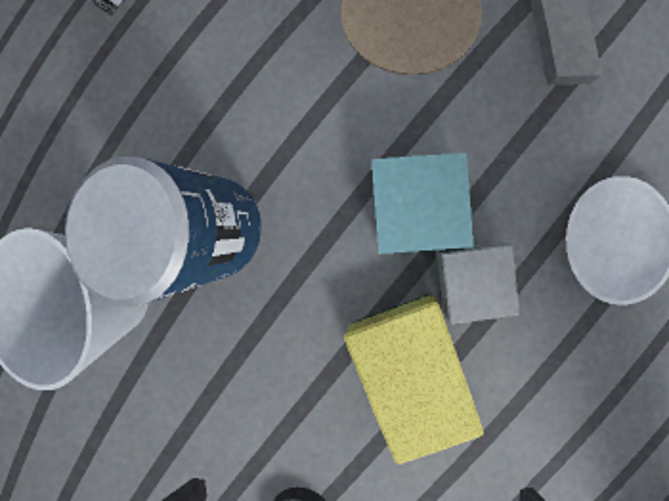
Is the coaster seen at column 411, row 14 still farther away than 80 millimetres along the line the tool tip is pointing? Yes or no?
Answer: Yes
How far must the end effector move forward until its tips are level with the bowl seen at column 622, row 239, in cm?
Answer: I'd say 17.7 centimetres.
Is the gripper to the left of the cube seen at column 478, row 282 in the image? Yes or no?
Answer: Yes
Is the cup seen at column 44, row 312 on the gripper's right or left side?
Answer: Easy: left.
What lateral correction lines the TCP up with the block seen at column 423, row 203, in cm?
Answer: Should be 2.5 centimetres right.
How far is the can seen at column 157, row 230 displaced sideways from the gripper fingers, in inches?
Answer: For the can seen at column 157, row 230: 3.4 inches left.
